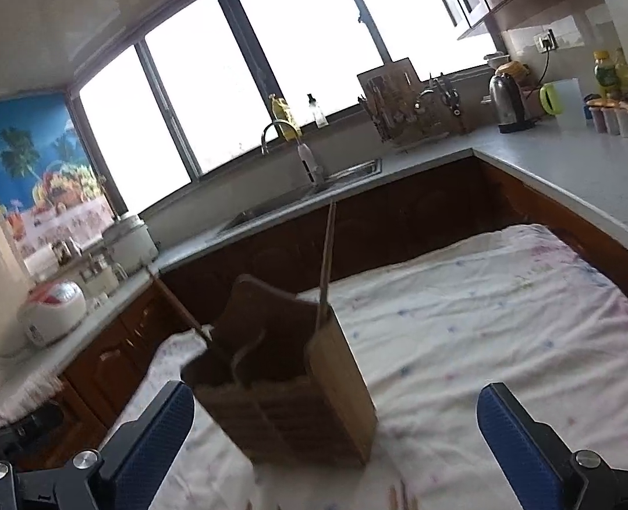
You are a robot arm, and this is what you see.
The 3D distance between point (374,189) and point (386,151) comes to 0.58 m.
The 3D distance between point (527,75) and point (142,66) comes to 2.23 m.
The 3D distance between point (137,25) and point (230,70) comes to 0.80 m.
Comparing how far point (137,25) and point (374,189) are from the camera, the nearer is point (374,189).
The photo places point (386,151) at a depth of 1.76 m.
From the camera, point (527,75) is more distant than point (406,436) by 1.01 m.
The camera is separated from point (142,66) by 1.93 m.
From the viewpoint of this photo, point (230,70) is 1.90 m away.
